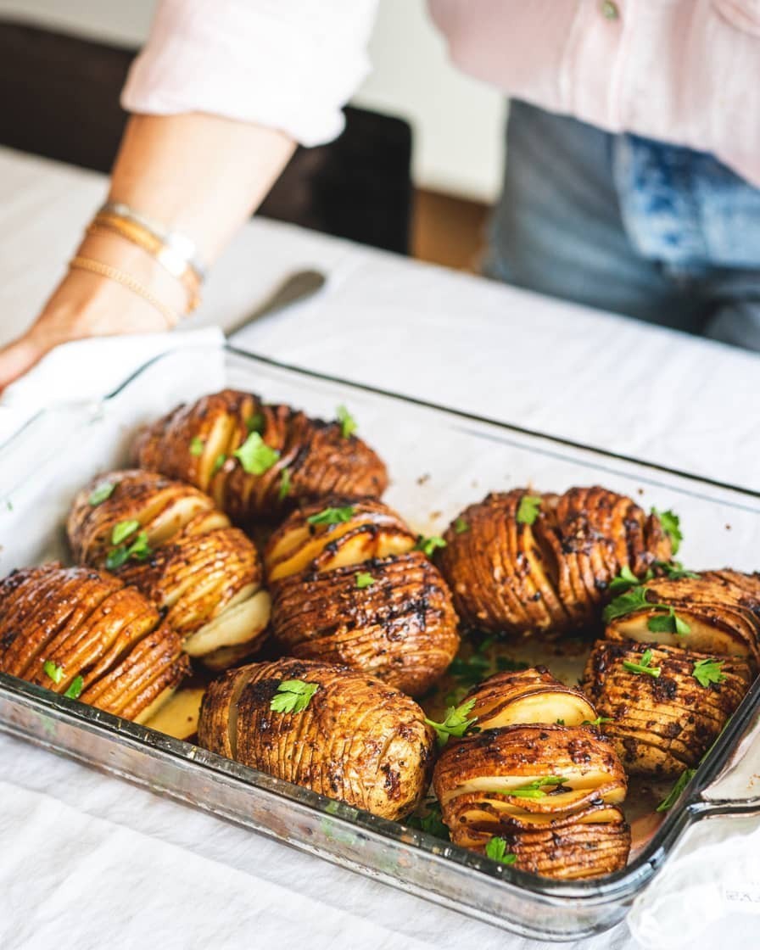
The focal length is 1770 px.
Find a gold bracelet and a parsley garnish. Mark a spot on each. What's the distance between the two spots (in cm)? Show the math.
Gold bracelet: pixel (151, 249), depth ≈ 72.6 cm
Parsley garnish: pixel (643, 603), depth ≈ 60.5 cm
Gap in the image plane ≈ 22.9 cm
Depth gap = 72.6 − 60.5 = 12.1 cm
Total distance = √(gap in the image plane² + depth gap²) = √(22.9² + 12.1²) = 25.9 cm
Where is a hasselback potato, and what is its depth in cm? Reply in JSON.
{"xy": [258, 454], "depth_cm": 67.4}
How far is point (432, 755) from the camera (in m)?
0.567
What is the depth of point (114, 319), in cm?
71.3
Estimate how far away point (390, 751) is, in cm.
55.6
